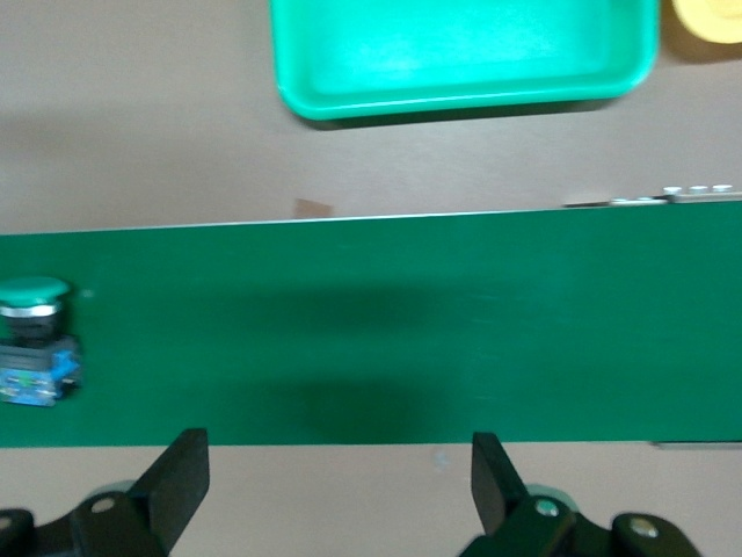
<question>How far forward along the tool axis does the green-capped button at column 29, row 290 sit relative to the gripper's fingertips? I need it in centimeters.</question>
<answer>12.1 centimeters</answer>
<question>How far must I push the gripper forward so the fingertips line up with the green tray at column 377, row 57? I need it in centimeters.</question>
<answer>18.3 centimeters</answer>
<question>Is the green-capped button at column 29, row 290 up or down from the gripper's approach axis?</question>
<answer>up</answer>
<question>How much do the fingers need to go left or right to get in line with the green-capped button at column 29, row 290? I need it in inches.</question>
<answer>8.0 inches left</answer>
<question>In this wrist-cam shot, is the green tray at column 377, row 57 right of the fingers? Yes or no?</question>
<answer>yes</answer>
